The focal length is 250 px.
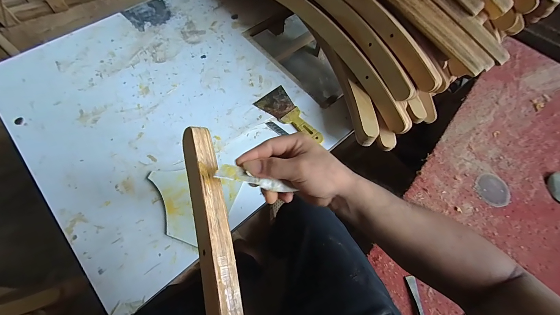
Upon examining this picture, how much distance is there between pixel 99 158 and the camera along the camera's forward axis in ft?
1.920

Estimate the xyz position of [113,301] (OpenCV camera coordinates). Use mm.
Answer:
(-311, 269, 473)

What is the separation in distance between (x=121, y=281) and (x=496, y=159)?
1.009 metres

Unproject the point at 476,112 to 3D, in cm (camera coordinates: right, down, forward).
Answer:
(63.1, -14.5, 81.1)

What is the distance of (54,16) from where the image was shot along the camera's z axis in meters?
1.816

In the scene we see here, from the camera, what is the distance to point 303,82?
1810mm

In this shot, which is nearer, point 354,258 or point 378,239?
point 378,239

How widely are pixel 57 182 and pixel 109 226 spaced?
0.545ft

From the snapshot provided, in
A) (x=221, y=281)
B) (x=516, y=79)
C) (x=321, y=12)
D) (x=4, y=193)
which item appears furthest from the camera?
(x=4, y=193)

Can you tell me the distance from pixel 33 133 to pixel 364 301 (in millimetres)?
807

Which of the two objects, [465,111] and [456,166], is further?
[465,111]

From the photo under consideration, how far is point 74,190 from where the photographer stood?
0.553m

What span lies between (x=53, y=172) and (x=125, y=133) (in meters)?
0.166

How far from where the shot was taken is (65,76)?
2.227 ft

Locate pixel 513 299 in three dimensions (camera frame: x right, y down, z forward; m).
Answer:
(0.238, 0.145, 0.258)

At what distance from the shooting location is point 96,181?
1.848ft

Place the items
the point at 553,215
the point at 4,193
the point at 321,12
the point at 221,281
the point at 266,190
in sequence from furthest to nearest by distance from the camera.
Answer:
the point at 4,193 > the point at 553,215 > the point at 321,12 > the point at 266,190 > the point at 221,281

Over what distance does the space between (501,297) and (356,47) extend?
53.8 cm

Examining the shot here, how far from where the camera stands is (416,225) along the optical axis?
298 millimetres

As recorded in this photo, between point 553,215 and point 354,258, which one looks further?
point 553,215

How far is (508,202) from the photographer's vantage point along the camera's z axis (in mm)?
693

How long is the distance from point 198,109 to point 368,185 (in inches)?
19.89

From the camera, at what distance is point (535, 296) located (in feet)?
0.830
